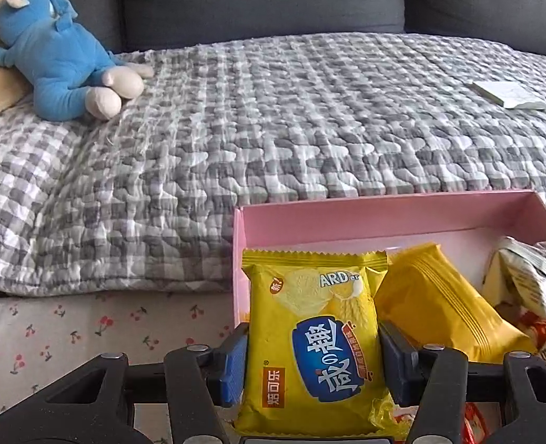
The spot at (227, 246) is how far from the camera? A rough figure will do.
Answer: 307 mm
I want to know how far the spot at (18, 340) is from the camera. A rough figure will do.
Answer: 272 mm
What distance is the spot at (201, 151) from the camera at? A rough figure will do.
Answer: 353 mm
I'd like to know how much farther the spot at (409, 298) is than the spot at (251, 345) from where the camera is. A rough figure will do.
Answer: 102 mm
